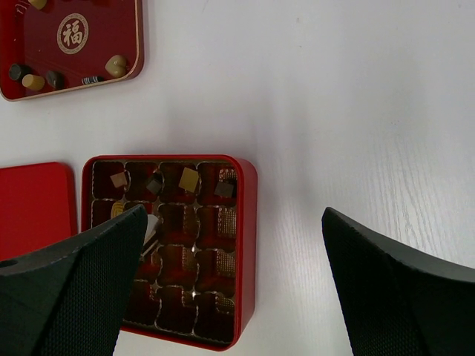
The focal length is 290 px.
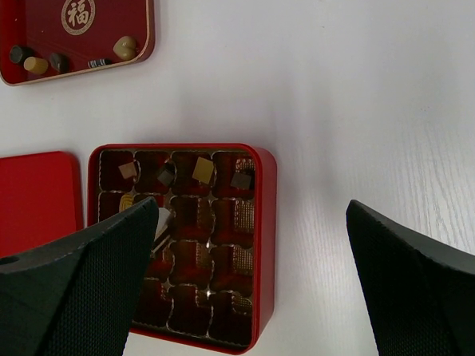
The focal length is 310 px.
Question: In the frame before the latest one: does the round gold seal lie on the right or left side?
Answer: left

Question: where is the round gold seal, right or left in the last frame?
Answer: left

